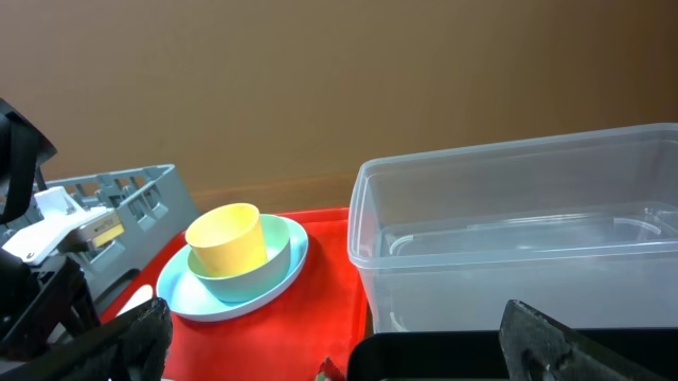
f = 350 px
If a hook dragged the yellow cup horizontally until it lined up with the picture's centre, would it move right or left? right
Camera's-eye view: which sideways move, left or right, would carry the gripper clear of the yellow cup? right
